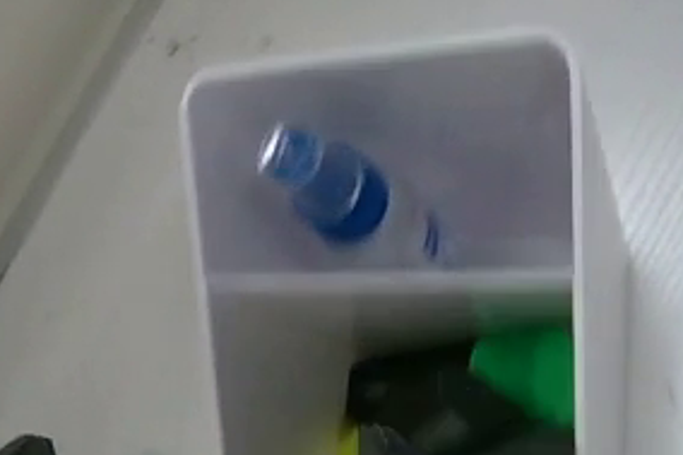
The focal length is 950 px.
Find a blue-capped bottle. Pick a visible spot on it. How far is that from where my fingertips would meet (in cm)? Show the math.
Where the fingertips would meet: at (206, 452), depth ≈ 14.9 cm
Blue-capped bottle: at (361, 213), depth ≈ 24.0 cm
Ahead = object depth − fingertip depth = 24.0 − 14.9 = 9.1 cm
Right of the fingertips ≈ 3.6 cm
Down from the fingertips ≈ -4.9 cm
Distance = √(ahead² + right² + down²) = √(9.1² + 3.6² + (-4.9)²) = 10.9 cm
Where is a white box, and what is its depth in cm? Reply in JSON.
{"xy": [472, 119], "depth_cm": 22.4}
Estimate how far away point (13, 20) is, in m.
0.400
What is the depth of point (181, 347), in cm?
38.4
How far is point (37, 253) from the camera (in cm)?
43.1
